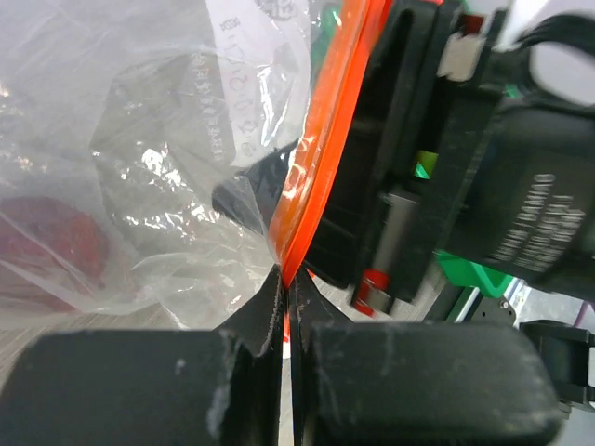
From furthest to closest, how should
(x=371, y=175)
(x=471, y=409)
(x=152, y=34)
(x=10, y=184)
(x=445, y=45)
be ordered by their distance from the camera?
(x=152, y=34)
(x=10, y=184)
(x=371, y=175)
(x=445, y=45)
(x=471, y=409)

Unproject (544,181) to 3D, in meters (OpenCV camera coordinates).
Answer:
(0.068, -0.012, 0.100)

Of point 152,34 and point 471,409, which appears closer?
point 471,409

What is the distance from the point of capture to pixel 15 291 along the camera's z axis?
10.60 inches

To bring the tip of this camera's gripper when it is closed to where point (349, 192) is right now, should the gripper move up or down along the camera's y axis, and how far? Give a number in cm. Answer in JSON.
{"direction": "up", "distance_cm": 3.0}

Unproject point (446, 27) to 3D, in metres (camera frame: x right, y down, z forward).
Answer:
(0.039, -0.052, 0.094)

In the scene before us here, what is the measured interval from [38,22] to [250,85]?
179 mm

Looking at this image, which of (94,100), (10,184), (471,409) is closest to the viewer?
(471,409)

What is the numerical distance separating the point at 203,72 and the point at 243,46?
0.05 meters

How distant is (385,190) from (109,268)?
0.861 ft

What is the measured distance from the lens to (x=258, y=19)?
35.6 cm

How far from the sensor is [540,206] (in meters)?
0.10

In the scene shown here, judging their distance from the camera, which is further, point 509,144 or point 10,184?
point 10,184

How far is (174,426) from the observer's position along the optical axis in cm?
2.9

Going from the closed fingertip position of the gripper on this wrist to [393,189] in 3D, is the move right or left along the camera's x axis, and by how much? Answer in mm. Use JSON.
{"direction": "right", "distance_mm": 33}

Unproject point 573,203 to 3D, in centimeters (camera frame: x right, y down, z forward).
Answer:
(7.4, -0.6, 9.7)

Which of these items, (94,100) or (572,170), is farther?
(94,100)

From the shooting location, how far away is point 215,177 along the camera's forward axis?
0.33m

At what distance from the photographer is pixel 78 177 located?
0.29 m

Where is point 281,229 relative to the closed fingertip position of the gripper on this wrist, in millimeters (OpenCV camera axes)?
(-3, -16, -21)

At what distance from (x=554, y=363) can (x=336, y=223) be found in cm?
33.1

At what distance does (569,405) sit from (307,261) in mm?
338

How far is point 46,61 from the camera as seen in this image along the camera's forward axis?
0.30m

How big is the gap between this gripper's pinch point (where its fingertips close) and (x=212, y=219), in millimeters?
197

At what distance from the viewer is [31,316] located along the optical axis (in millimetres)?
272

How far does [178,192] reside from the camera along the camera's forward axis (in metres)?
0.32
